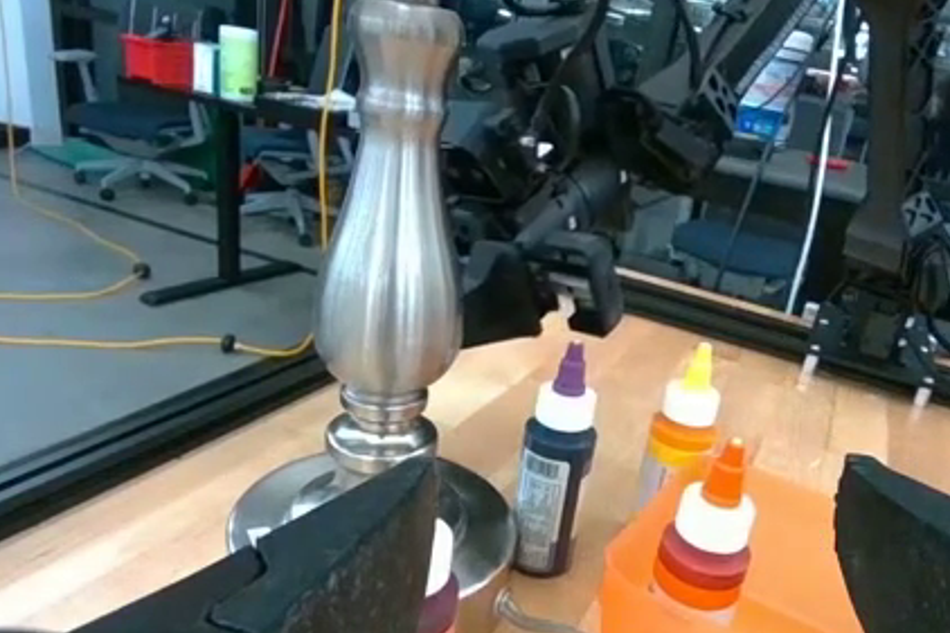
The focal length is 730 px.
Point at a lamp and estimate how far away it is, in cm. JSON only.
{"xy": [392, 201], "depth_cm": 27.2}
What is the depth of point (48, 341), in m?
2.067
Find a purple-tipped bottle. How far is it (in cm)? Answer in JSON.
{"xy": [563, 460], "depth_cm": 34.1}
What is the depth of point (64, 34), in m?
3.292
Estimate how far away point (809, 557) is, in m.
0.359
